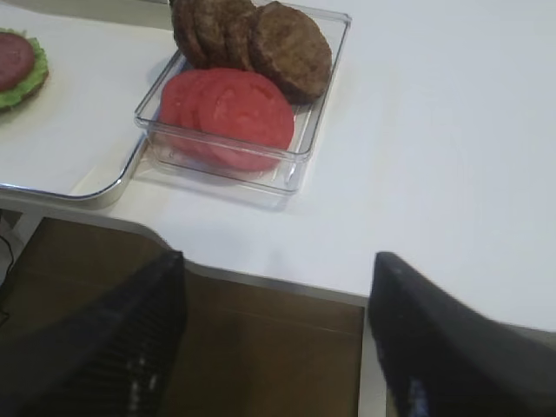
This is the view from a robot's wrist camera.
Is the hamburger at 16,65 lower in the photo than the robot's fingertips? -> no
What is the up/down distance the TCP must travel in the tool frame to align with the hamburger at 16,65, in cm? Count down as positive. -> -4
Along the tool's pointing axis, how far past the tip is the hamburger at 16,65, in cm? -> 27
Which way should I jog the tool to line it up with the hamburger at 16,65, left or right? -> left
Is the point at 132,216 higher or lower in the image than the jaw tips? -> higher
